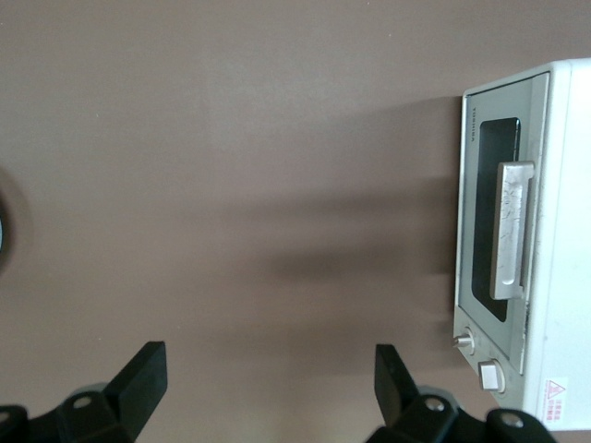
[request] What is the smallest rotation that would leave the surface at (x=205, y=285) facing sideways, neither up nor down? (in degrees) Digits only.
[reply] 90
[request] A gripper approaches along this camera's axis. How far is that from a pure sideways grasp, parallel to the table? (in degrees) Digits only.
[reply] 78
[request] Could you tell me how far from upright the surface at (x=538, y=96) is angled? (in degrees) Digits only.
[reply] 2
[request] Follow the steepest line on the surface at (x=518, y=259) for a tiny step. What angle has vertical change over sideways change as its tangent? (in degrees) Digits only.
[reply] 5
